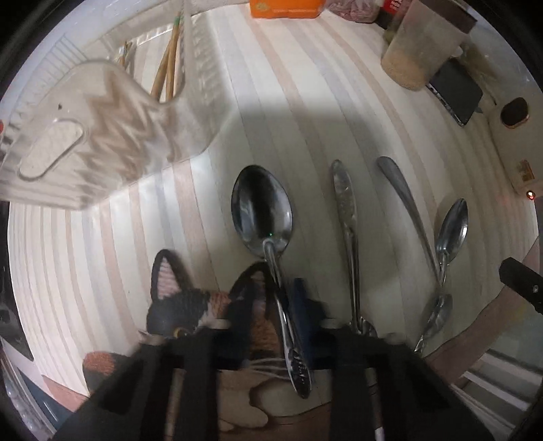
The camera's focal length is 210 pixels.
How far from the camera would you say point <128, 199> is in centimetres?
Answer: 13.6
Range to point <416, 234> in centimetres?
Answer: 12.9
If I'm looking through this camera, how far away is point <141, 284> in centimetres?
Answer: 13.1
